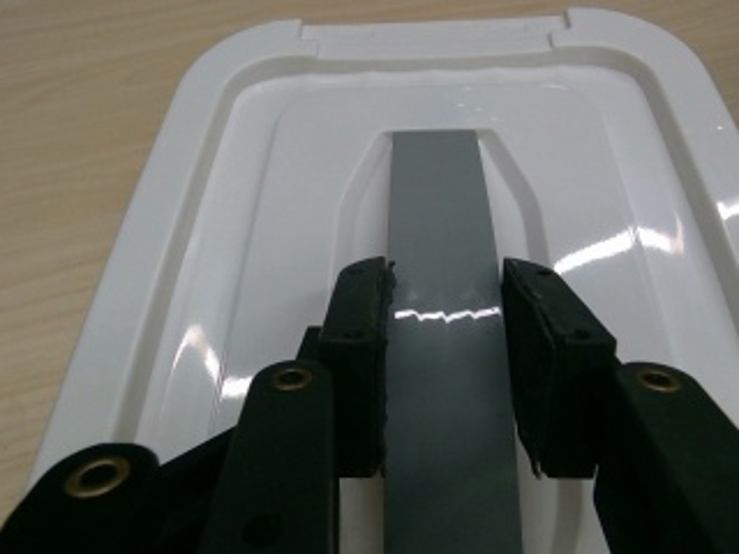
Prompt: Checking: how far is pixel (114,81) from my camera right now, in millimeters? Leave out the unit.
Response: 287

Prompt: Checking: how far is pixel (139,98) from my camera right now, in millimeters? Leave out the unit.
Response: 279

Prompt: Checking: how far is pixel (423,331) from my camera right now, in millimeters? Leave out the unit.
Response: 110

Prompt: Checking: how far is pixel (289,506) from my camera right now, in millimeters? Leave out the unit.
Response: 52

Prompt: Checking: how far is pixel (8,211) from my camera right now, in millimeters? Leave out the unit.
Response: 242

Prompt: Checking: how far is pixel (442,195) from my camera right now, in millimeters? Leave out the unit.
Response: 153

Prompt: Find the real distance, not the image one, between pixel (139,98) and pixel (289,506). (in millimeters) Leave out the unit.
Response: 282

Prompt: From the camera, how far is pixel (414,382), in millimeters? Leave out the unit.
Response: 100

